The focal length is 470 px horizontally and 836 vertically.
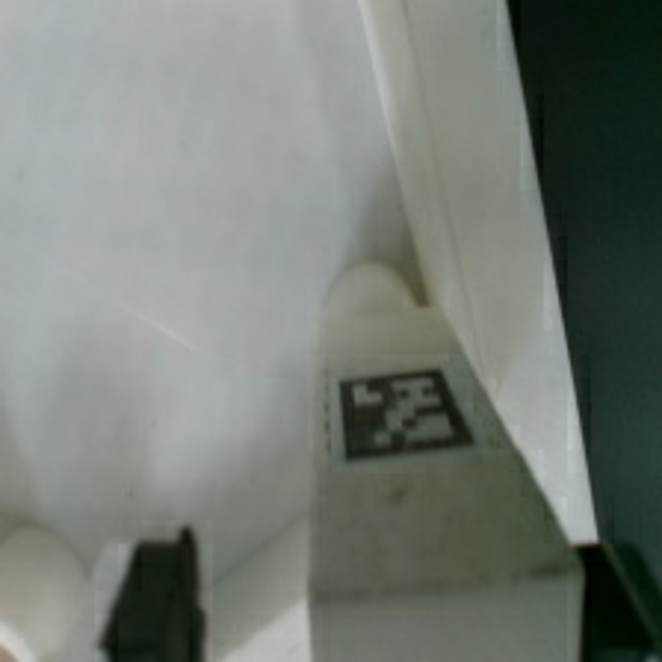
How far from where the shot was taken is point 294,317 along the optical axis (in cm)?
13.9

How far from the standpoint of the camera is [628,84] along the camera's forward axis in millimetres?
134

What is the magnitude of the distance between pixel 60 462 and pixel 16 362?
0.021m

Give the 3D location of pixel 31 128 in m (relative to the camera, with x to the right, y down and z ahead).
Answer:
(-0.083, -0.030, 0.127)

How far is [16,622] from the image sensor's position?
135 mm

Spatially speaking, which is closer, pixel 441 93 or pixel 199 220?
pixel 441 93

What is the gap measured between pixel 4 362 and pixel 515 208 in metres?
0.144

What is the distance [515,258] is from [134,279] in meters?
0.104

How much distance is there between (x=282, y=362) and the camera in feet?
0.463

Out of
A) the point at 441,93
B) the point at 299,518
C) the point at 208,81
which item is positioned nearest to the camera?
the point at 441,93

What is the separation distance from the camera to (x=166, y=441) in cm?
14.4

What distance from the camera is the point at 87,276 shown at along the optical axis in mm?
134

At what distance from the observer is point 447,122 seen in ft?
0.350

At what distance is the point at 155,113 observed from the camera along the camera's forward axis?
12.8cm

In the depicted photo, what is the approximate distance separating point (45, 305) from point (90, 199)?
0.075ft

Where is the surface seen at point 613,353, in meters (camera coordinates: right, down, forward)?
(0.087, 0.005, 0.147)

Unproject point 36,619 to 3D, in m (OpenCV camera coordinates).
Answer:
(-0.088, 0.049, 0.138)

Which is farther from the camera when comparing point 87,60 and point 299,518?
point 299,518

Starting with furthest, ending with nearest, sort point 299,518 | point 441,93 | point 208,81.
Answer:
point 299,518, point 208,81, point 441,93

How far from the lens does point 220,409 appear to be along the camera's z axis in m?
0.143

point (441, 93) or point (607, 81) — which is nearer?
point (441, 93)
